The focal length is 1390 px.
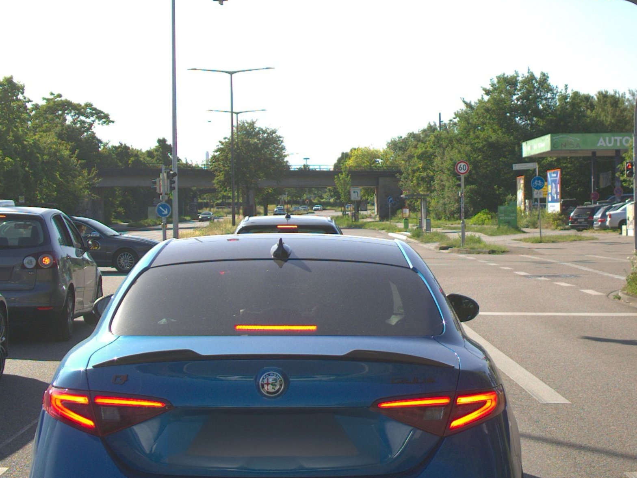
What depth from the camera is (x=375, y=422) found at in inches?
181

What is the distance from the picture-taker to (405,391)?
460cm

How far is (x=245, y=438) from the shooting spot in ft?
15.1

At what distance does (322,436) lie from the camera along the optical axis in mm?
4651

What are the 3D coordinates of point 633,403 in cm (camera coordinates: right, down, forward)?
(258, 134, 1140)

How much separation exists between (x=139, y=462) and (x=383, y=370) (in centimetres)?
87

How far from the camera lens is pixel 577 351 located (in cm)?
1566

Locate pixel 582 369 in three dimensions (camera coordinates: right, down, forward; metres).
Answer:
(2.63, 1.29, 13.84)

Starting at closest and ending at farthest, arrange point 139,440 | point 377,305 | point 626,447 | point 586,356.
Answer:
point 139,440 → point 377,305 → point 626,447 → point 586,356

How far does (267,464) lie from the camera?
15.1 ft

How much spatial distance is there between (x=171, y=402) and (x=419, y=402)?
82cm

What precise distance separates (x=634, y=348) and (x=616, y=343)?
548 mm

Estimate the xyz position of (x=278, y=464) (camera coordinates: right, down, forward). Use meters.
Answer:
(-0.13, 0.74, 4.61)

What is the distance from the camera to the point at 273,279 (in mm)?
4996

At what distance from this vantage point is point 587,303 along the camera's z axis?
23.4 m

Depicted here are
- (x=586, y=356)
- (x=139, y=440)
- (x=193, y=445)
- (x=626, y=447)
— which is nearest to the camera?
(x=193, y=445)

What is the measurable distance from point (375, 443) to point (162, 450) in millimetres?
706

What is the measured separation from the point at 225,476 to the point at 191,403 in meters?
0.27

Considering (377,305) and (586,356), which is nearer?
(377,305)

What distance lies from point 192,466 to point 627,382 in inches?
349

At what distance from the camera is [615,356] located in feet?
49.8

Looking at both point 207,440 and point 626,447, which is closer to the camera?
point 207,440

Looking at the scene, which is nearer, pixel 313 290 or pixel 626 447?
pixel 313 290
